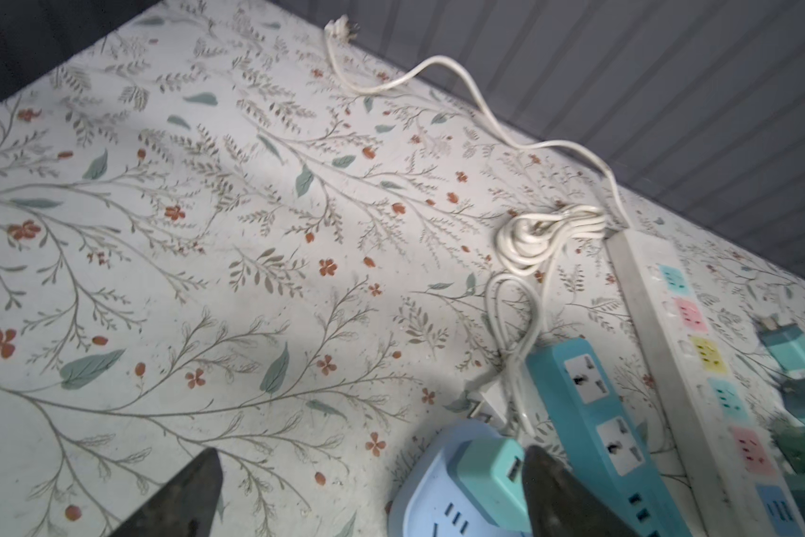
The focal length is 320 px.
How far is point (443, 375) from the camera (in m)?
0.264
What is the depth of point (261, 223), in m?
0.276
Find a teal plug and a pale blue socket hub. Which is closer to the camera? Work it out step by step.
Teal plug: pixel (485, 467), depth ≈ 17.5 cm
Pale blue socket hub: pixel (674, 276), depth ≈ 37.4 cm
Depths: 17.5 < 37.4
Closer: teal plug
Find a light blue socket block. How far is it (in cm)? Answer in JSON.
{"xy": [576, 418], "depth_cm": 25.4}
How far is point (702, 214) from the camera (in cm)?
54.3
